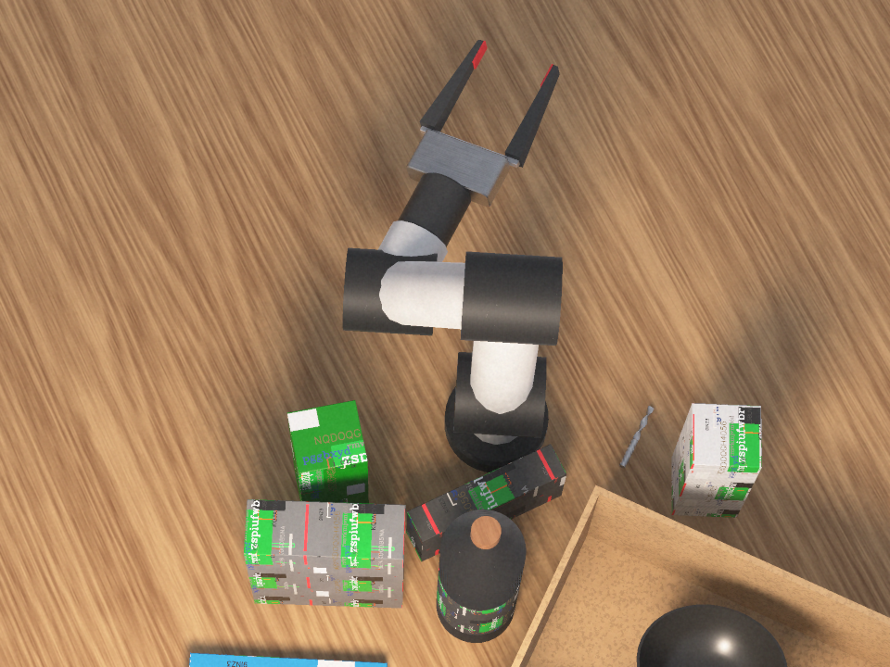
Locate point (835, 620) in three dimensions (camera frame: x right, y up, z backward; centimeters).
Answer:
(41.8, -30.7, -257.1)

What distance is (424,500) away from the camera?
271.5 centimetres

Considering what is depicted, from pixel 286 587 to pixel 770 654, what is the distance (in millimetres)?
522

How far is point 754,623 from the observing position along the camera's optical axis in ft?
8.28

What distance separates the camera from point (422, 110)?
2.88 metres

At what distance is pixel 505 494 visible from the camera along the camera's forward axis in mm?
2628

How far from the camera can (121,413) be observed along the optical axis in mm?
2742

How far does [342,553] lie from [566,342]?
454 millimetres

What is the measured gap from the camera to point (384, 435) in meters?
2.74

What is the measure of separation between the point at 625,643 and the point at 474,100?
2.240 ft

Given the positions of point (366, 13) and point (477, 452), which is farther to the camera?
point (366, 13)

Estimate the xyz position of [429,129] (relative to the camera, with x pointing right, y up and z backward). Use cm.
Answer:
(-1.7, 22.7, -267.4)

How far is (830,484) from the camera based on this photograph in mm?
2731

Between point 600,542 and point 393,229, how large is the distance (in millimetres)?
428

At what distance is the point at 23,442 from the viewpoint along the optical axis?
2.73 m

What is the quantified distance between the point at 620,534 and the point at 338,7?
752mm

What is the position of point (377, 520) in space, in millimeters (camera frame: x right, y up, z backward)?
(-69, -193, -2482)

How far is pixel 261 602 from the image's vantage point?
2665 millimetres

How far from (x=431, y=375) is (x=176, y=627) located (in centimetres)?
40.9
